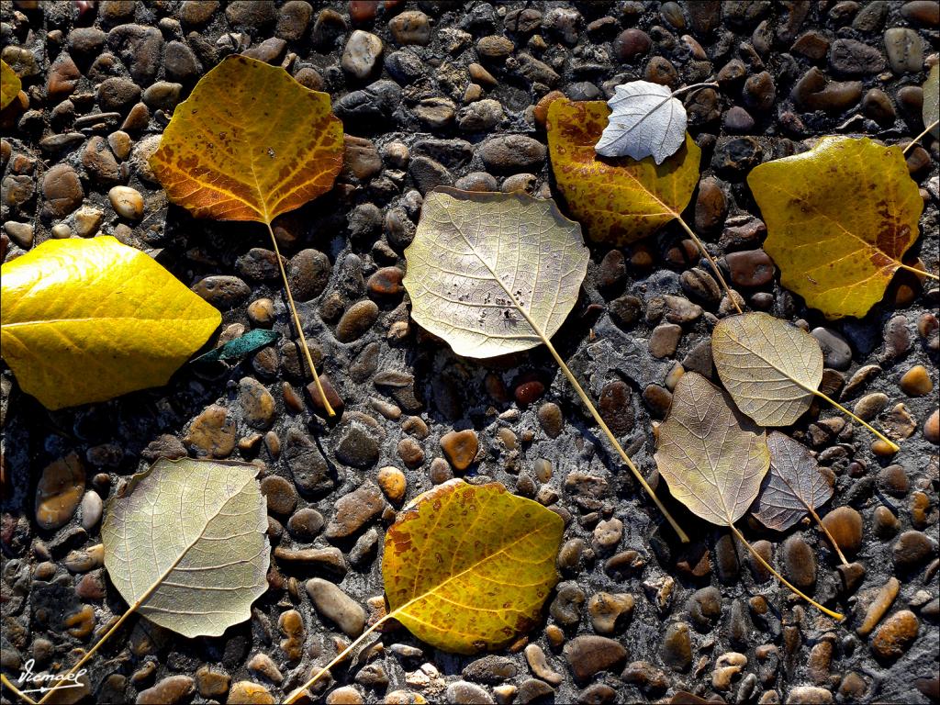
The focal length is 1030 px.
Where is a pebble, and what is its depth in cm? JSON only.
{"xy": [60, 492], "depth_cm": 28.9}
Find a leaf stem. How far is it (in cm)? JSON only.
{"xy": [611, 436], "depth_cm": 29.2}
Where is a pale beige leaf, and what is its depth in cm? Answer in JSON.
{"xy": [494, 271], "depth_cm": 28.9}
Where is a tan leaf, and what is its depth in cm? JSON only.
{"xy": [190, 545], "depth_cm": 28.3}
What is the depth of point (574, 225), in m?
0.291
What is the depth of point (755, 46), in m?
0.301
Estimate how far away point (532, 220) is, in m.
0.289
